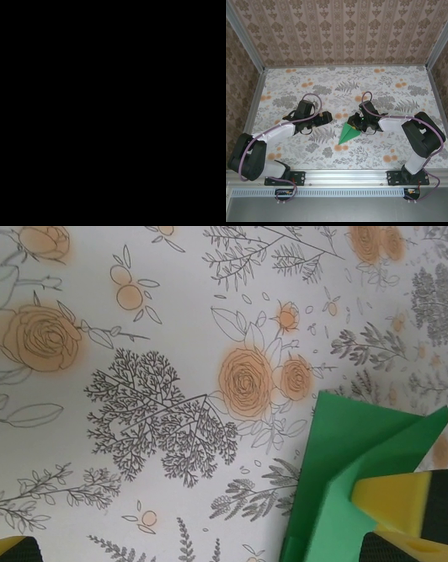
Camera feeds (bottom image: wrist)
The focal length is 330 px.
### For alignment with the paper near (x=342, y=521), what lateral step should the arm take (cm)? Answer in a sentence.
The lateral move that lines the hand up with the paper near (x=342, y=521) is 8.6 cm right.

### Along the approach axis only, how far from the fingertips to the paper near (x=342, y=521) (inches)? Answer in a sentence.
Moving straight along its axis, the tool tip reaches the level of the paper near (x=342, y=521) after 3.2 in.

